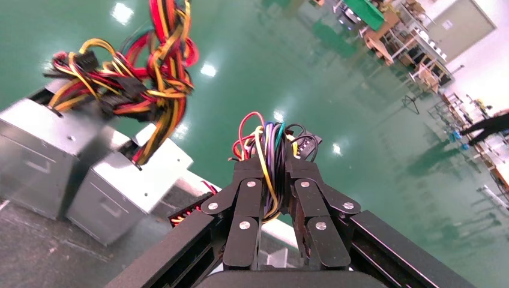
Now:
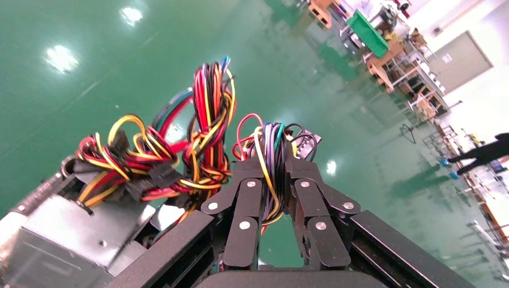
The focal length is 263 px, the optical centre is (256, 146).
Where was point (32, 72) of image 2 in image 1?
[29, 68]
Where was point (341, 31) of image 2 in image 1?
[334, 7]
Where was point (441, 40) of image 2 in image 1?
[440, 6]
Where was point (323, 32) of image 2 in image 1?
[316, 9]
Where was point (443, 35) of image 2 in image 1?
[441, 1]
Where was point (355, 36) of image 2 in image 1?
[349, 11]
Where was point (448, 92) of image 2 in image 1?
[450, 59]
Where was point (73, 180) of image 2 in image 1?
[44, 90]
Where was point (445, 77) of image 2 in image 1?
[446, 44]
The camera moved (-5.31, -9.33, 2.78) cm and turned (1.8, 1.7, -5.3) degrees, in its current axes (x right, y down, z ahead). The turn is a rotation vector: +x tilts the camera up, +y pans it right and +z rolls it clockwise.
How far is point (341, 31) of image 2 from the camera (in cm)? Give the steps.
Match in image 1: (334, 7)
Lens distortion: small
With the camera's turn undone = (334, 7) rotated by (-1.8, -1.7, 5.3) degrees = (336, 26)
Disparity in x = 336 - 341 = -5 px, too small to triangulate
Estimated depth ≈ 464.5 cm
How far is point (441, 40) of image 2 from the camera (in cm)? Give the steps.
Match in image 1: (440, 6)
Lens distortion: small
With the camera's turn undone = (440, 6) rotated by (-1.8, -1.7, 5.3) degrees = (437, 36)
Disparity in x = 437 - 441 = -4 px, too small to triangulate
Estimated depth ≈ 519.6 cm
